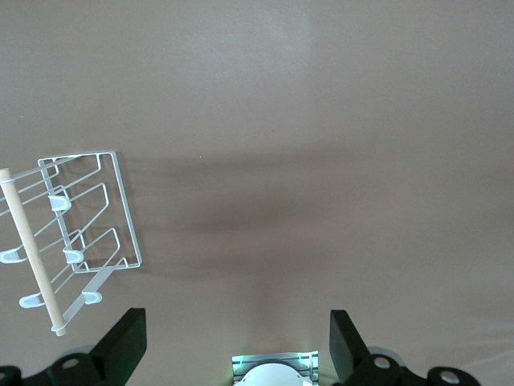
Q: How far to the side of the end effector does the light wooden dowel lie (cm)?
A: Left 30.0 centimeters
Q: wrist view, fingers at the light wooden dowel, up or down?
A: Up
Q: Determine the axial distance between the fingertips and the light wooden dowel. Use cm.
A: 22.5 centimeters
